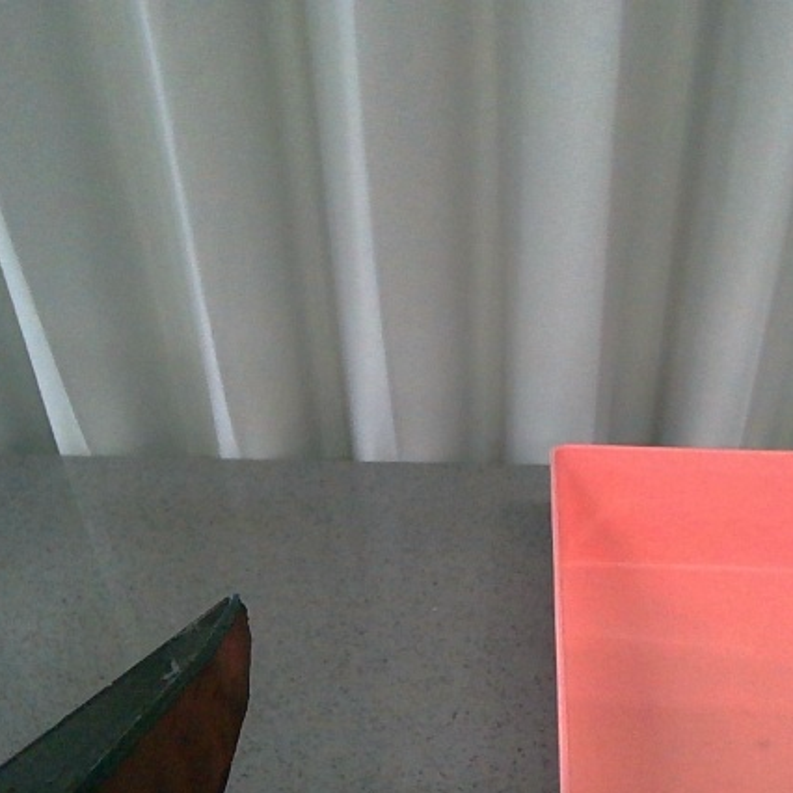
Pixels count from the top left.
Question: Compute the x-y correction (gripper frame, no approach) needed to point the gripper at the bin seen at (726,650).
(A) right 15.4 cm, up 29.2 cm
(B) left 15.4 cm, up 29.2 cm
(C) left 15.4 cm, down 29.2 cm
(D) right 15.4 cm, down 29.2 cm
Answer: D

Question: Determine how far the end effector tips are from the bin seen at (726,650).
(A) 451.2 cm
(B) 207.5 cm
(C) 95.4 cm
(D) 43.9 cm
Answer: D

